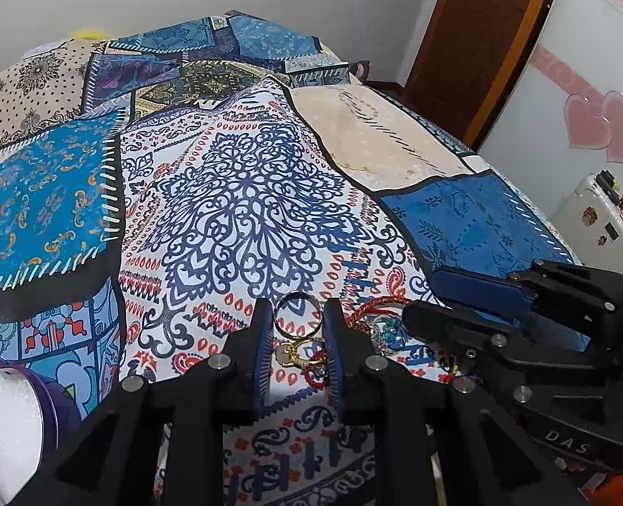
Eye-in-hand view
The point at (x=480, y=86) is at a depth of 129.0 centimetres.
By my estimate, the point at (x=93, y=320) is 13.0 centimetres from the camera.
Measured from the camera, the point at (x=467, y=109) is 143.7 centimetres away.
Measured from the camera, the point at (x=441, y=70) is 151.8 centimetres away.
Looking through the camera, the point at (x=102, y=391) is about 10.6 centimetres away.
In the real scene, the point at (x=369, y=135) and the point at (x=422, y=193) are separated by 10.2 centimetres, point to point.
distance from the point at (x=480, y=86) to the point at (x=93, y=320) is roughly 192.4 centimetres
